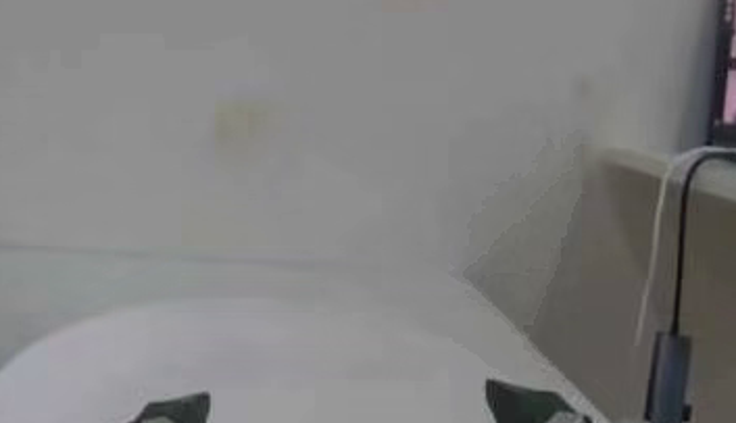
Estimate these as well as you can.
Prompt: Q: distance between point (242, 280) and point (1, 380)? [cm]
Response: 31.3

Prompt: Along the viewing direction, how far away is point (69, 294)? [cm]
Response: 57.1

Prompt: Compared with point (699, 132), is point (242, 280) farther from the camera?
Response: no

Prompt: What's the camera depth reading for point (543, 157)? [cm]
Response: 77.0

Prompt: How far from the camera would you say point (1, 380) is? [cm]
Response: 36.0

